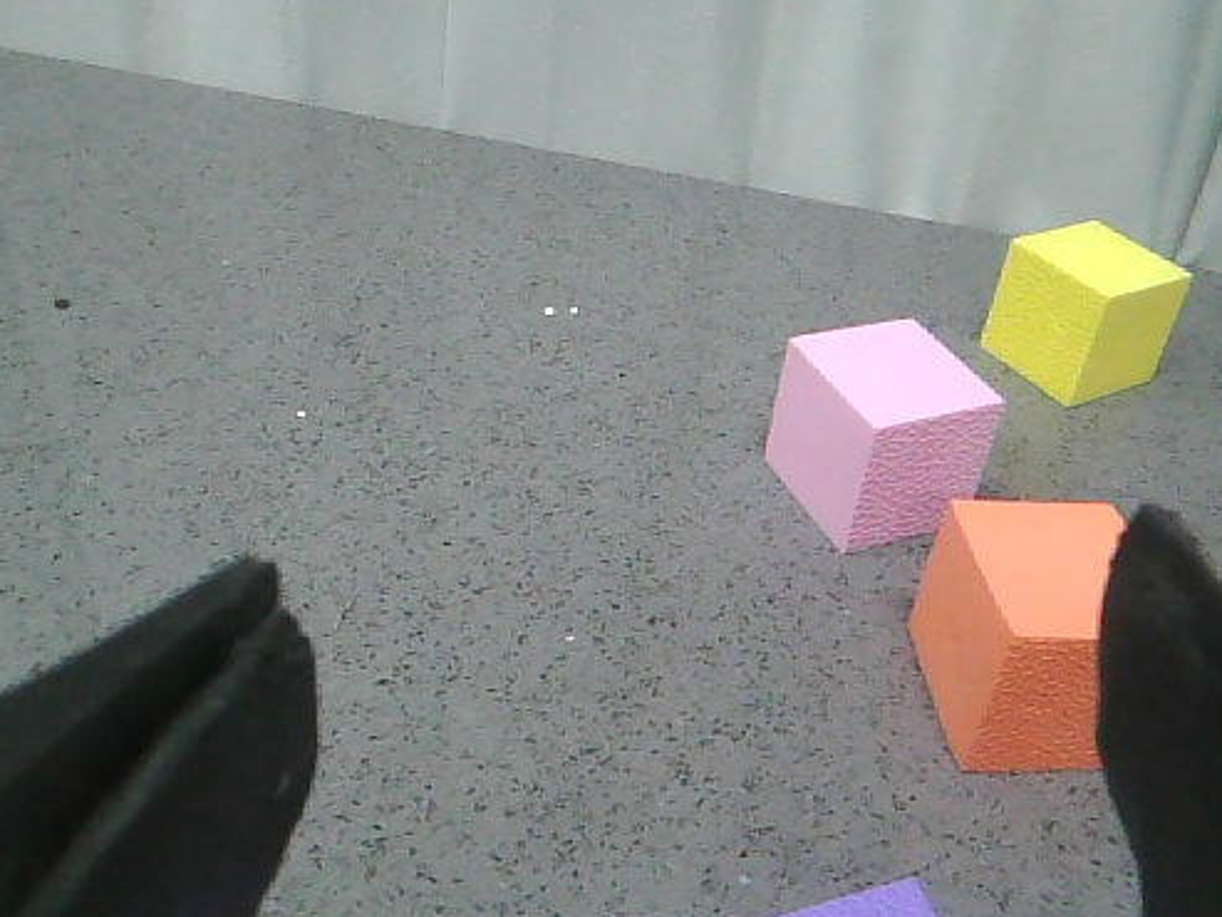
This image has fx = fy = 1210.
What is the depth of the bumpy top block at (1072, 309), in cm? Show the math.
Real span ~ 8.4 cm
Edge pixels: (999, 279), (1164, 347)
Span in the image = sqrt((1164 - 999)**2 + (347 - 279)**2) = 178 px
Depth = focal length * real span / span in the image = 1210 * 8.4 / 178 = 57.1 cm
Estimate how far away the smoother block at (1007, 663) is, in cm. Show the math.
Real span ~ 8.3 cm
Edge pixels: (997, 770), (1024, 503)
Span in the image = sqrt((1024 - 997)**2 + (770 - 503)**2) = 268 px
Depth = focal length * real span / span in the image = 1210 * 8.3 / 268 = 37.5 cm
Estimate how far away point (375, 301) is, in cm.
54.9
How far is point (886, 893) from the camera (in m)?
0.27
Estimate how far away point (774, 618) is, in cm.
41.9
